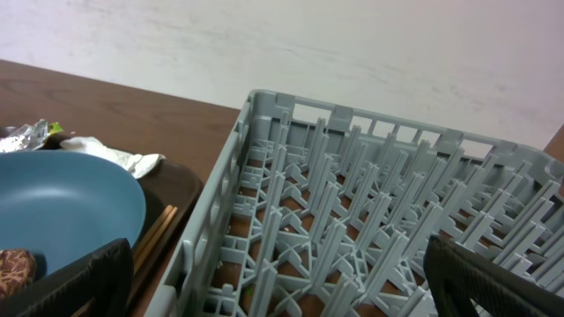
Forward gap along the approach axis between gripper tips and the dark blue plate @ (x=73, y=198)? Answer in mm. Digits only.
180
Relative to the hand, does the dark blue plate @ (x=73, y=198) fall on the left or right?
left
